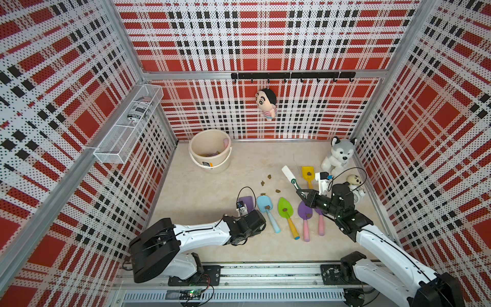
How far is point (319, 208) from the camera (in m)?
0.702
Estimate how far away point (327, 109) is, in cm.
111.2
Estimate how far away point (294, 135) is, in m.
1.281
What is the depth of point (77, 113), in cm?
59.8
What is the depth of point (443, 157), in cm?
67.1
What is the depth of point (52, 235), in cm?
52.3
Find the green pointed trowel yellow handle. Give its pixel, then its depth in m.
(285, 207), 0.938 m
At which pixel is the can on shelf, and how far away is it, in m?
(137, 111), 0.780 m
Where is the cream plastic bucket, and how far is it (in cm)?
(205, 146), 100.4 cm
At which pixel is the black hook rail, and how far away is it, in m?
(268, 75), 0.902 m
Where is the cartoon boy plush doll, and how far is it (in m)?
(266, 99), 0.920 m
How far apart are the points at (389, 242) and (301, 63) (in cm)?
79.3
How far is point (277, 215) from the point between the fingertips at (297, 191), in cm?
19.7
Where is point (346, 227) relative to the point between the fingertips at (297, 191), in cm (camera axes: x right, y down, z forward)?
10.7, 7.5, -21.0
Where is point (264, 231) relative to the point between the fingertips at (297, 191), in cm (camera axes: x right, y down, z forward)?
-13.9, 19.5, 6.8
